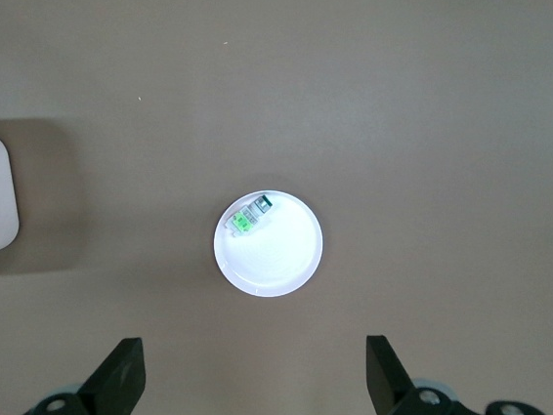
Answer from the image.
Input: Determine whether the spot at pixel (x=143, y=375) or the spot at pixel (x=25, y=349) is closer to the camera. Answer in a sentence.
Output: Between the spot at pixel (x=143, y=375) and the spot at pixel (x=25, y=349), the one that comes first in depth is the spot at pixel (x=143, y=375).
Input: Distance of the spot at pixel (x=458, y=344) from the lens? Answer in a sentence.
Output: As far as I can tell, the spot at pixel (x=458, y=344) is 70.0 cm from the camera.
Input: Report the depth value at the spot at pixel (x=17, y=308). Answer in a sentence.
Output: Looking through the camera, the spot at pixel (x=17, y=308) is about 65.6 cm away.
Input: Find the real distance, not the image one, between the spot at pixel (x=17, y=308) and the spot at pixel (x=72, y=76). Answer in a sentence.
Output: From the spot at pixel (x=17, y=308) to the spot at pixel (x=72, y=76) it is 40.9 cm.
